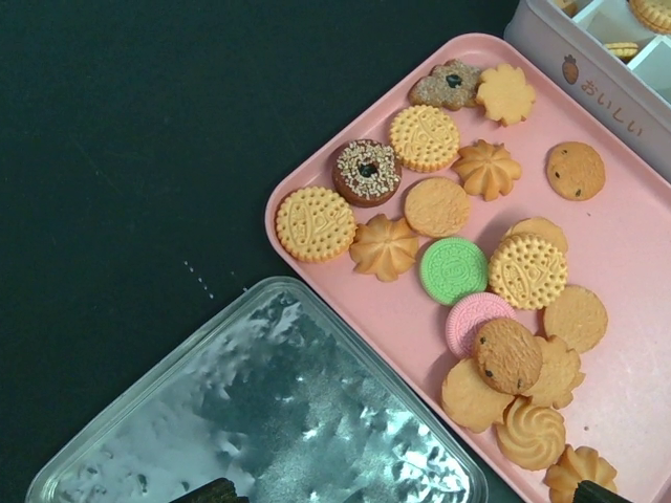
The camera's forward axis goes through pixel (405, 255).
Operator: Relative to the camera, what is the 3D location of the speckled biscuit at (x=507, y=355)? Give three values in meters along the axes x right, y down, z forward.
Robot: (0.058, 0.057, 0.259)
